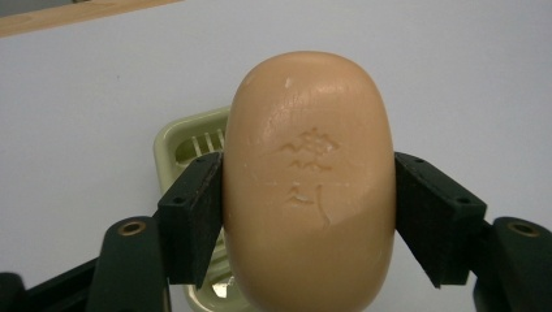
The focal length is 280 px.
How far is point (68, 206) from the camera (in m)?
0.182
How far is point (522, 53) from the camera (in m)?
0.283
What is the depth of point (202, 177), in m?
0.080
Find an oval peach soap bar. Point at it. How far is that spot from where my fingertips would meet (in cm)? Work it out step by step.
Where the fingertips would meet: at (300, 174), depth: about 11.4 cm
Oval peach soap bar: at (309, 173), depth: about 7.8 cm
Forward = object depth - fingertip depth = 7.8 - 11.4 = -3.6 cm
Right of the fingertips: about -0.1 cm
Down from the fingertips: about -0.3 cm
Distance = sqrt(forward^2 + right^2 + down^2) = sqrt((-3.6)^2 + (-0.1)^2 + (-0.3)^2) = 3.6 cm
